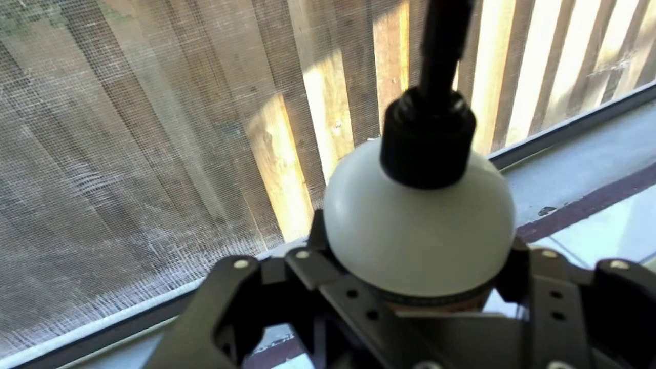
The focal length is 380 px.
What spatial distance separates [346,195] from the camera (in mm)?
126

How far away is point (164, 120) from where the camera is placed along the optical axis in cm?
22.2

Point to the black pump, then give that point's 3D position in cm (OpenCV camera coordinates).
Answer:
[428,138], at (2.7, -1.3, 10.4)

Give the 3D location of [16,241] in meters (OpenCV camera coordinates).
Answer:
(-0.188, 0.033, 0.225)

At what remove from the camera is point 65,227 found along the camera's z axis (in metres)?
0.23

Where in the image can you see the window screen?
[128,153]

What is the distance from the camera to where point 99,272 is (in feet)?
0.85

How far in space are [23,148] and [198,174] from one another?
0.298ft

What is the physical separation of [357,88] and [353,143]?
1.71 inches

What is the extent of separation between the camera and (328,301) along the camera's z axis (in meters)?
0.09

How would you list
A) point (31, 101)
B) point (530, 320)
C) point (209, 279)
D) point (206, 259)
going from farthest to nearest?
point (206, 259) → point (31, 101) → point (209, 279) → point (530, 320)

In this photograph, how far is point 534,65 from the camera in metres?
0.34

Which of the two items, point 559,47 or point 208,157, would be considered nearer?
point 208,157

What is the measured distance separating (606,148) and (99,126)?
1.450 feet

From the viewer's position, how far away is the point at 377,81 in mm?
270

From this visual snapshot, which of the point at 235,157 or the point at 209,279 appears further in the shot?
the point at 235,157

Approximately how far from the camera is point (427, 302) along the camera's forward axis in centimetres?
11.7

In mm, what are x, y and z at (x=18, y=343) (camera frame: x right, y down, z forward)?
(-217, 109, 262)

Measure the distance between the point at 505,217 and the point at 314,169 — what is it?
18.2 cm
